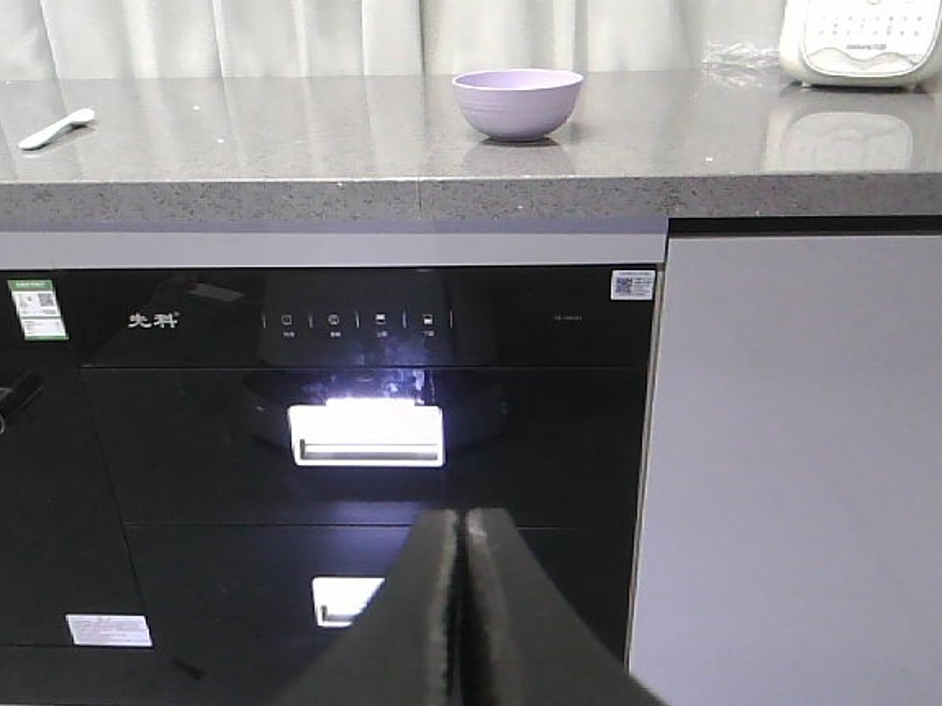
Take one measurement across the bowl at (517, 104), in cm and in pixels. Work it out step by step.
Real size ≈ 11.5 cm
Opposite edges: (459, 104), (574, 104)
Size in the image = 574 − 459 = 115 px
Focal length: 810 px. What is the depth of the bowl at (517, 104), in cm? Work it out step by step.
Distance from the camera = focal length × real size / size in the image = 810 × 11.5 / 115 = 81.0 cm
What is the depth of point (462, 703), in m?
0.117
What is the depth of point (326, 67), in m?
1.317
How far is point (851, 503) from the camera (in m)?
0.886
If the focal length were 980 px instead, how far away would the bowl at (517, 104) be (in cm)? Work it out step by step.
Distance from the camera = focal length × real size / size in the image = 980 × 11.5 / 115 = 98.0 cm
